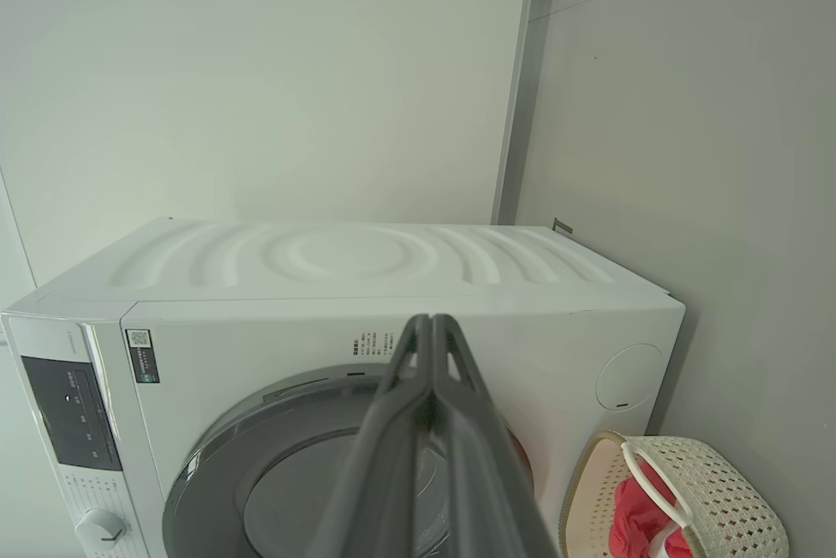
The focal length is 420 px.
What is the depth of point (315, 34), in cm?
87.5
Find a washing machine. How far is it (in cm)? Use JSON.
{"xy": [201, 346], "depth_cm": 46.9}
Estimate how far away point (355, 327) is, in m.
0.473
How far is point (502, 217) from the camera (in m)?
1.103
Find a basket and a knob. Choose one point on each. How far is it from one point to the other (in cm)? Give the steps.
Basket: pixel (727, 548), depth ≈ 39.6 cm
Knob: pixel (98, 531), depth ≈ 58.9 cm
Difference in the image plane ≈ 77.1 cm
Depth difference = 58.9 - 39.6 = 19.3 cm
Straight-line distance = √(difference in the image plane² + depth difference²) = √(77.1² + 19.3²) = 79.5 cm
